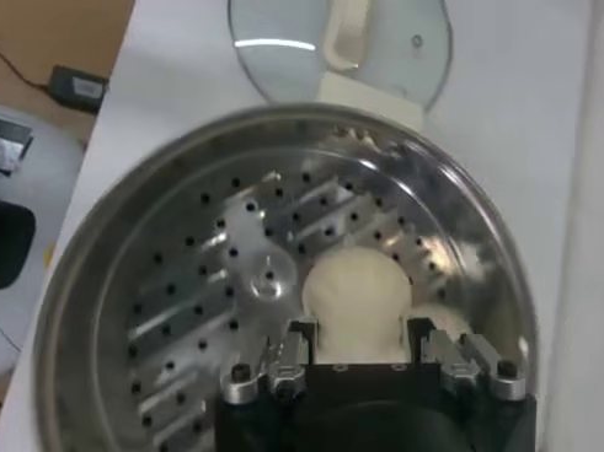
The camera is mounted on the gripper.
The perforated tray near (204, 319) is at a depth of 30cm.
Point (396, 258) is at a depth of 33cm.
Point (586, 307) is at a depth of 48cm.
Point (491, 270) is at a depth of 29cm.
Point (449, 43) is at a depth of 52cm.
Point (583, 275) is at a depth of 49cm.
